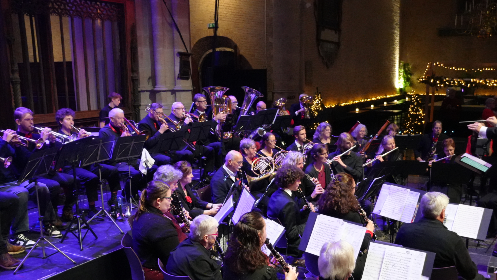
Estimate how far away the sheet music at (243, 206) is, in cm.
476.6
